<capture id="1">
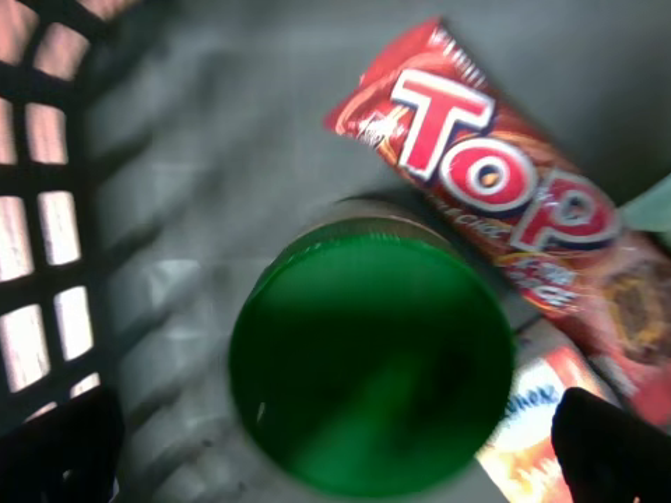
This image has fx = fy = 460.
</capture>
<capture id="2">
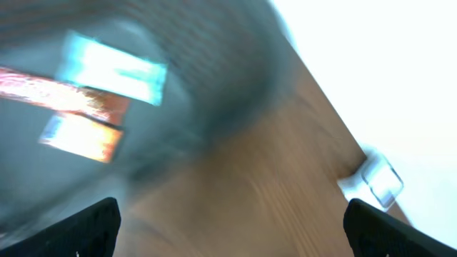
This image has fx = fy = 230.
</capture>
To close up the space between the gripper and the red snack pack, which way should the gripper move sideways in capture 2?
left

